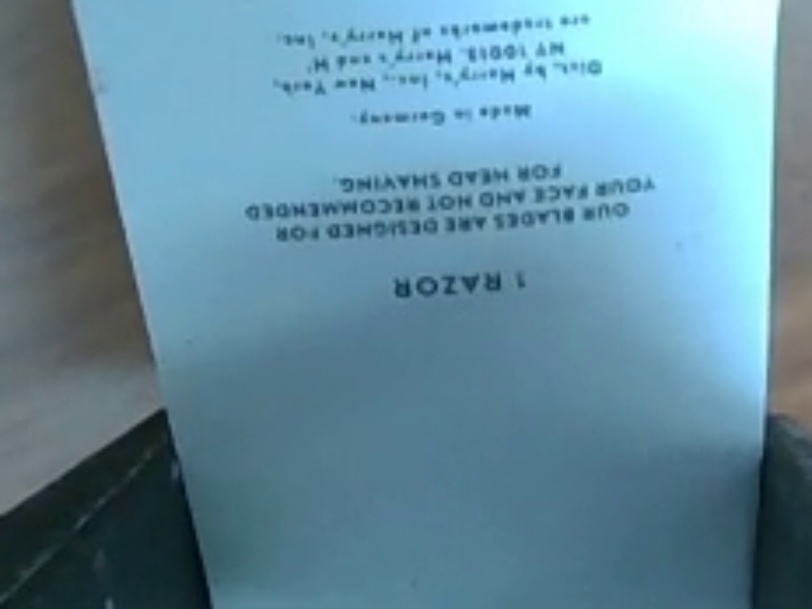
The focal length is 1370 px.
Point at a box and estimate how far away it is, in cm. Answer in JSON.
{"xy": [432, 40], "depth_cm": 10.7}
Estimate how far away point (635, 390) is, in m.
0.124
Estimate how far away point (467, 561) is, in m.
0.132
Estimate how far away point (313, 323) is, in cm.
11.8
